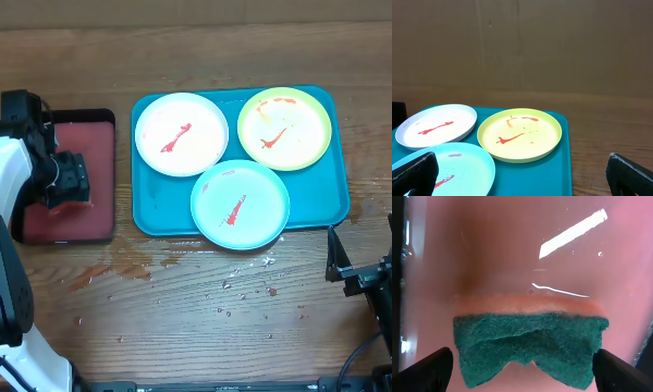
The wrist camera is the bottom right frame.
Question: Is the green sponge located at column 530, row 345 less than 4 cm from the camera?
Options: No | Yes
Answer: No

Question: From where this photo was taken, how far away is pixel column 611, row 318?
Options: 19.0 cm | 29.4 cm | 12.2 cm | 45.6 cm
Answer: 12.2 cm

Question: How far is pixel column 397, row 266 from where the picture was taken?
Options: 7.5 cm | 10.5 cm
Answer: 10.5 cm

Question: How far from the camera would you say pixel column 650, row 266 is?
Options: 2.5 cm | 4.1 cm | 6.8 cm | 11.2 cm
Answer: 11.2 cm

Question: What's farther from the viewpoint: pixel column 509, row 383 or pixel column 571, row 209?
Options: pixel column 509, row 383 | pixel column 571, row 209
Answer: pixel column 509, row 383

Question: Which is nearer to us in this shot, pixel column 515, row 345 or pixel column 411, row 338?
Options: pixel column 515, row 345 | pixel column 411, row 338
Answer: pixel column 515, row 345

